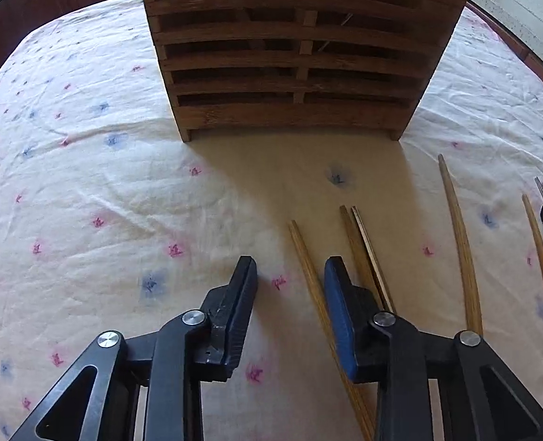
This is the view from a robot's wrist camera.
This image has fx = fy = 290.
Distance (the point at [82, 307], the wooden chopstick seen at [311, 274]) = 4.5 inches
the point at [82, 307] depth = 4.5 inches
the point at [188, 124]–the flowered tablecloth seen at [66, 188] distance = 3.4 inches
the flowered tablecloth seen at [66, 188] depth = 5.7 inches
